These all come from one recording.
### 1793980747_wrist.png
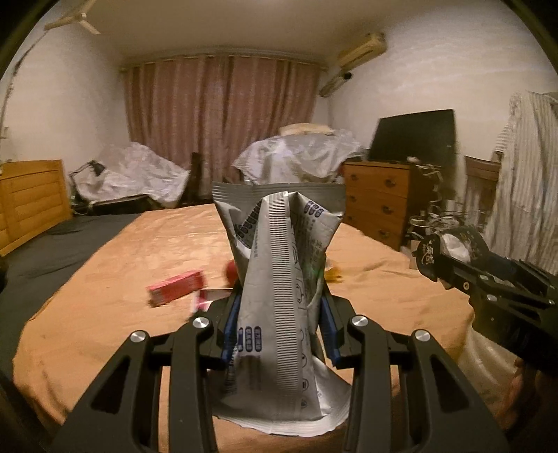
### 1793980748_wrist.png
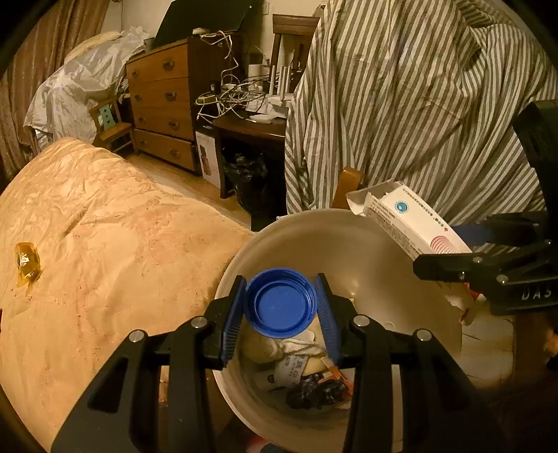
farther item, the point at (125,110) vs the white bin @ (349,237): the point at (125,110)
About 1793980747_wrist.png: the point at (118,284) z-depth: 0.447 metres
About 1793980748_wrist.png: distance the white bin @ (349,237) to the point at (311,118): 0.477 metres
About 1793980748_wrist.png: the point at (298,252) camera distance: 0.258 metres
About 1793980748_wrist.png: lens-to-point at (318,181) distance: 0.634 metres
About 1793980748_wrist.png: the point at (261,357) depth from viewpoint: 0.239 metres
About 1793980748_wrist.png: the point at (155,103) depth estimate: 0.978 metres
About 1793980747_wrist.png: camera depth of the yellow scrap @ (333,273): 0.479 metres
